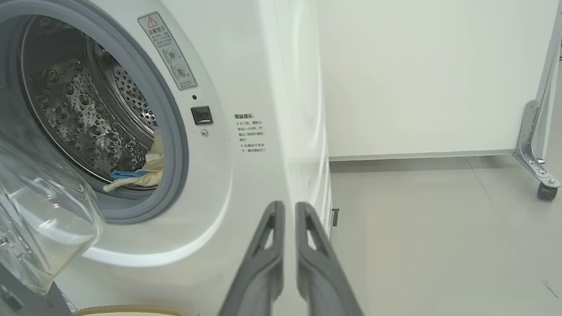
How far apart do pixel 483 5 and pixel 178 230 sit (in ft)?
2.67

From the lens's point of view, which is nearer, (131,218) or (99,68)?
(131,218)

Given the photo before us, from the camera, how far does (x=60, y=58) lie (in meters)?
0.57

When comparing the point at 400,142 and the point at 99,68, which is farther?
the point at 400,142

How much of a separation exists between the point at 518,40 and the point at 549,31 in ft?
0.23

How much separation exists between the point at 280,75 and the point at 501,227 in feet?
2.31

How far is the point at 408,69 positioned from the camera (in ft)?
2.63

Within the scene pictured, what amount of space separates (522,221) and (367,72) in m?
0.52

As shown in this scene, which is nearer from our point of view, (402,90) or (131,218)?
(131,218)

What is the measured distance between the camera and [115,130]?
68.8cm

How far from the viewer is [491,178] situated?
2.886 feet

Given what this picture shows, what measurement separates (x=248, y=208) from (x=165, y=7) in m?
0.22

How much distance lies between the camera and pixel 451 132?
86.4 cm

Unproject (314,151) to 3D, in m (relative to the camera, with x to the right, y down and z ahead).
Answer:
(0.053, -0.010, 0.508)

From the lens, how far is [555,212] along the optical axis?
2.387ft

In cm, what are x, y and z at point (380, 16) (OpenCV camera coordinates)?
(23.6, -33.6, 75.3)

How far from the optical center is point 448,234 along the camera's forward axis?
2.351ft

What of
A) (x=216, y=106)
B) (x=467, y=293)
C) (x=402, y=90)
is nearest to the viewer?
(x=216, y=106)

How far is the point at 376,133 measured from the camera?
889mm

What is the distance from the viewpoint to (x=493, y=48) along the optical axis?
2.483 feet

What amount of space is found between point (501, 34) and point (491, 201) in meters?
0.41

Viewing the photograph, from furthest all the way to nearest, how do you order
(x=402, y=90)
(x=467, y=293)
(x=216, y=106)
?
(x=402, y=90) → (x=467, y=293) → (x=216, y=106)

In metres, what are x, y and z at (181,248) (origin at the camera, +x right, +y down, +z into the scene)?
(-0.149, 0.134, 0.437)
